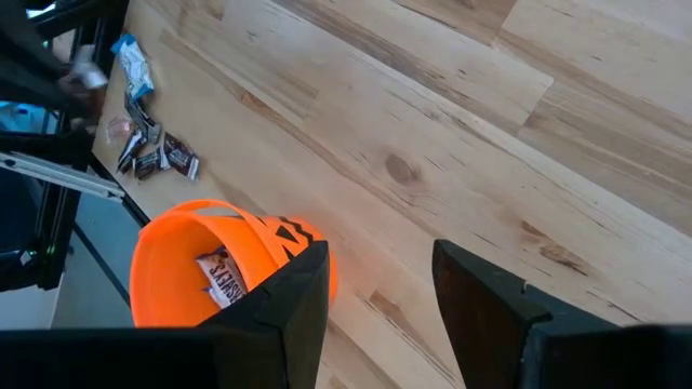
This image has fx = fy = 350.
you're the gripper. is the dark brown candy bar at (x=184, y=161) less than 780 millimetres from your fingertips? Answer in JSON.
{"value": true}
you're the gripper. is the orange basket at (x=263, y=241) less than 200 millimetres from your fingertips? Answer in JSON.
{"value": true}
